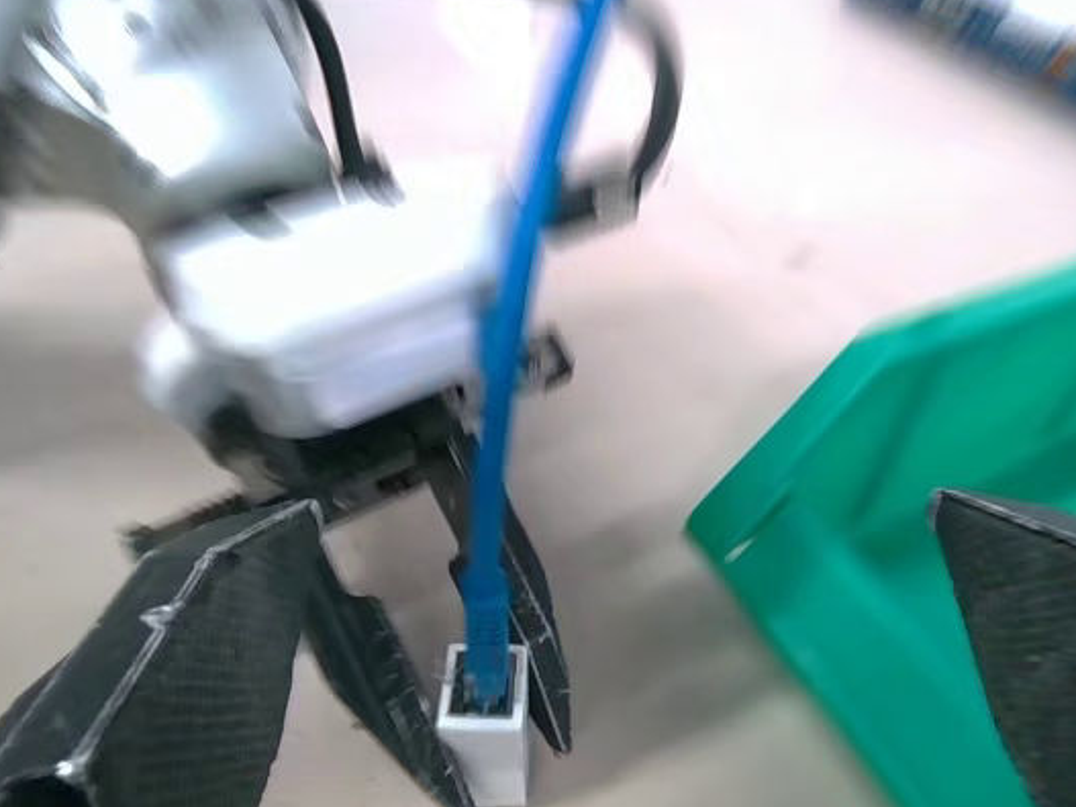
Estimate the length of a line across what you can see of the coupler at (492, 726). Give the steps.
Physical span ≈ 1.7 cm
Edges: (435, 726), (525, 726)
Apparent span = 525 - 435 = 90 px
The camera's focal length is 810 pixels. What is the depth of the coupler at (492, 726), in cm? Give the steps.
Depth = focal length * physical span / apparent span = 810 * 1.7 / 90 = 15.3 cm
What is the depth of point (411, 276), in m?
0.118
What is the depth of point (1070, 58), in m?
0.477
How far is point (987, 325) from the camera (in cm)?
17.4
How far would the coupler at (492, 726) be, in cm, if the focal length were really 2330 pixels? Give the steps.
Depth = focal length * physical span / apparent span = 2330 * 1.7 / 90 = 44.0 cm
